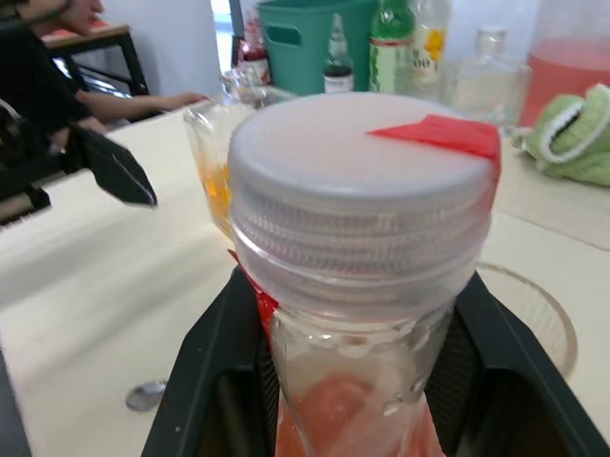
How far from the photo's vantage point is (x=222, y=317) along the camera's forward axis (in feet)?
0.206

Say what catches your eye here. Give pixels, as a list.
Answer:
- cap [367,182]

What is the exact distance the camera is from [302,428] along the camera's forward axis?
7.6 centimetres

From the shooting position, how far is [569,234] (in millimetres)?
321

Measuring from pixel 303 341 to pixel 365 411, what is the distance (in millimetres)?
22

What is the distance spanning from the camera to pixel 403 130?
0.061m

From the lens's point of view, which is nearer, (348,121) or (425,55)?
(348,121)

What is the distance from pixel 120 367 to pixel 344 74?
406mm

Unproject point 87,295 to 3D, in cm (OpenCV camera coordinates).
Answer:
(-18.0, 5.7, 30.3)

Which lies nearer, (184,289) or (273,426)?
(273,426)

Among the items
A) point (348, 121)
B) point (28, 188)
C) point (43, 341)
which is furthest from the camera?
point (43, 341)

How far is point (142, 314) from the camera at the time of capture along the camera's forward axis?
0.932ft

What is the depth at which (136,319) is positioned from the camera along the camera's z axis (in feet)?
0.919

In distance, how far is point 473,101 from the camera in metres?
0.448

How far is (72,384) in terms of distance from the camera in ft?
0.787

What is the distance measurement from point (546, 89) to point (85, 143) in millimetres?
424

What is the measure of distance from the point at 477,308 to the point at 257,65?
596mm

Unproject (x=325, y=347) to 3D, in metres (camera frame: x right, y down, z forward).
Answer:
(0.003, 0.020, 0.060)
